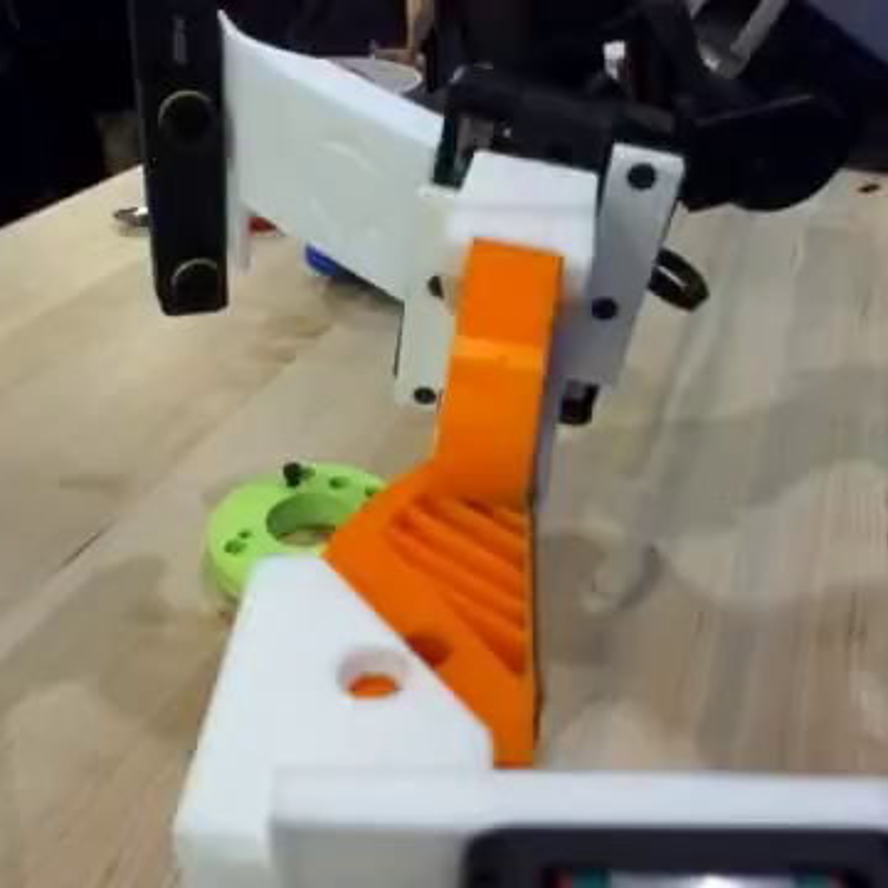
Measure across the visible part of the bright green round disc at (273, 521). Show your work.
Physical size ~ 8.4 cm
Edges: (208, 562), (360, 469)
Size in pixels = sqrt((360 - 208)**2 + (562 - 469)**2) = 178 px
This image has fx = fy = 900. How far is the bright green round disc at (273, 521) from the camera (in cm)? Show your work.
Distance from the camera = focal length * physical size / size in pixels = 900 * 8.4 / 178 = 42.5 cm
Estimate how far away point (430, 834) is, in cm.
9.9
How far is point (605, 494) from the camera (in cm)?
45.8
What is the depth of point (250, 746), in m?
0.12
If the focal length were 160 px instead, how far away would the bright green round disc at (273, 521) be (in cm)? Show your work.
Distance from the camera = focal length * physical size / size in pixels = 160 * 8.4 / 178 = 7.6 cm
